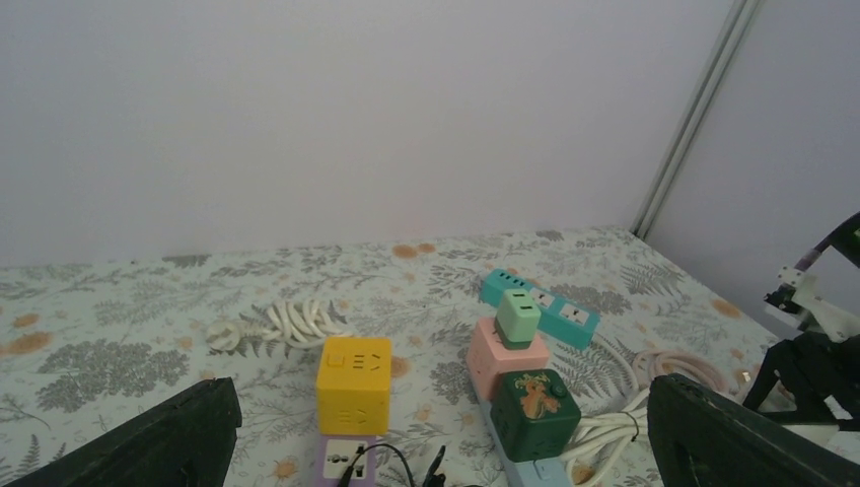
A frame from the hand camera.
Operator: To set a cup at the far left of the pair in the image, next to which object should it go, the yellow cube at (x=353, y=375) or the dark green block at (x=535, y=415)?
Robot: the yellow cube
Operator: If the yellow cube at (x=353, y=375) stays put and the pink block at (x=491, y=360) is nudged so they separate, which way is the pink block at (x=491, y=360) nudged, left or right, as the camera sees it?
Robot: right
